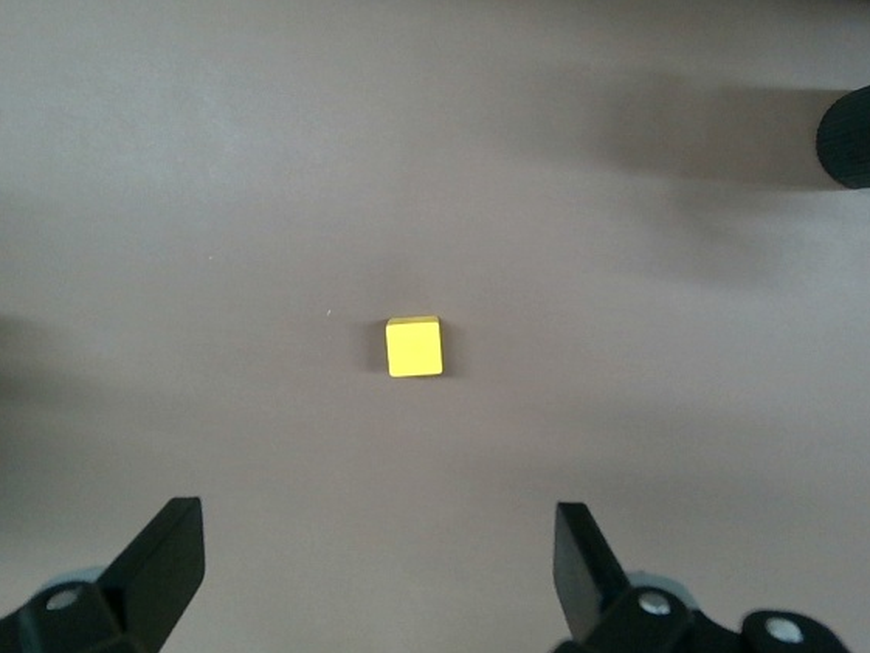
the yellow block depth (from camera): 560 mm.
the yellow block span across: 52 mm.
